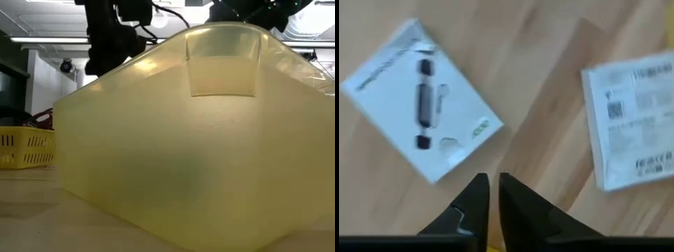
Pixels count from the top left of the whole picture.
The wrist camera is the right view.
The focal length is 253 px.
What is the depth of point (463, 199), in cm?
7.9
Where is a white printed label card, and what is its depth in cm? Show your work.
Pixel: (635, 117)
Opposite edges: (629, 60), (646, 182)
Apparent span = √((646 - 629)² + (182 - 60)²) = 123 px
Physical span ≈ 11.8 cm
Distance = focal length · physical span / apparent span = 253 · 11.8 / 123 = 24.3 cm
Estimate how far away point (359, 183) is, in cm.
24.0
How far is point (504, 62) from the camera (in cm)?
23.2
